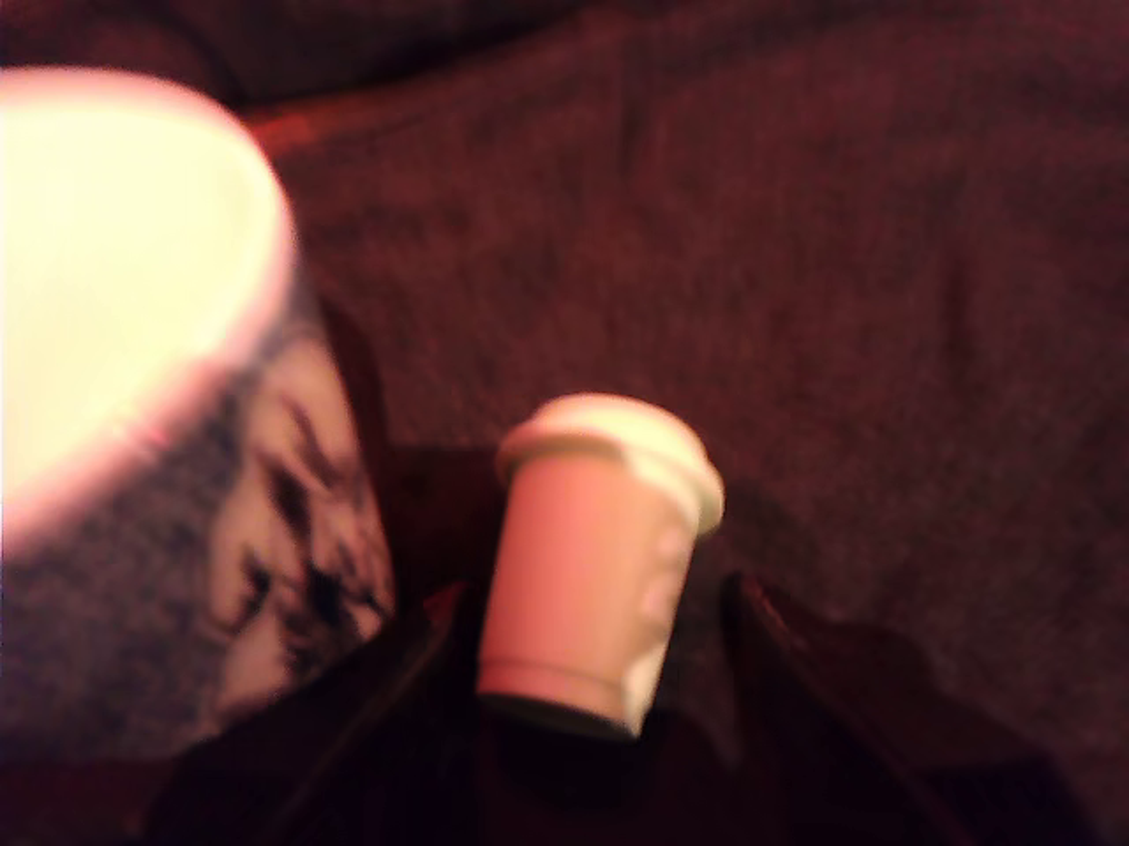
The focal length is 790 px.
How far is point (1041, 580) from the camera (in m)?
0.127
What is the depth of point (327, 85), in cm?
24.9
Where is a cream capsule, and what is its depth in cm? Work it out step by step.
Position in the image: (600, 557)
Opposite edges: (502, 528), (681, 587)
Span in pixels = √((681 - 502)² + (587 - 528)²) = 188 px
Physical span ≈ 2.8 cm
Distance = focal length × physical span / span in pixels = 790 × 2.8 / 188 = 11.8 cm
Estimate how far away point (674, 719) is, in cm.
11.9
